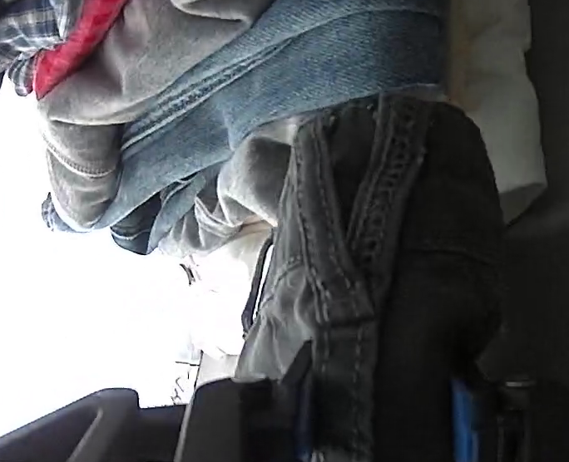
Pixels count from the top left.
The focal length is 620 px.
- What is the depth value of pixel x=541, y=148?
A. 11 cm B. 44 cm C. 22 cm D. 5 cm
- C. 22 cm
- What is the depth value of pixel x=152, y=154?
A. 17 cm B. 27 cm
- B. 27 cm
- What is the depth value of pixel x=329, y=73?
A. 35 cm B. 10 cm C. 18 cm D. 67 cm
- C. 18 cm
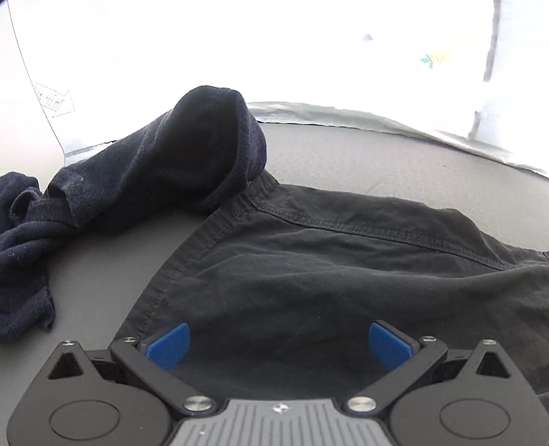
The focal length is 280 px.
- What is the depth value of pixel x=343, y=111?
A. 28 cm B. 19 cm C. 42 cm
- C. 42 cm
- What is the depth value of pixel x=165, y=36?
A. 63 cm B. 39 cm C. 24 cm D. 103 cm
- B. 39 cm
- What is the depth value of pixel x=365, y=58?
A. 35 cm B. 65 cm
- A. 35 cm
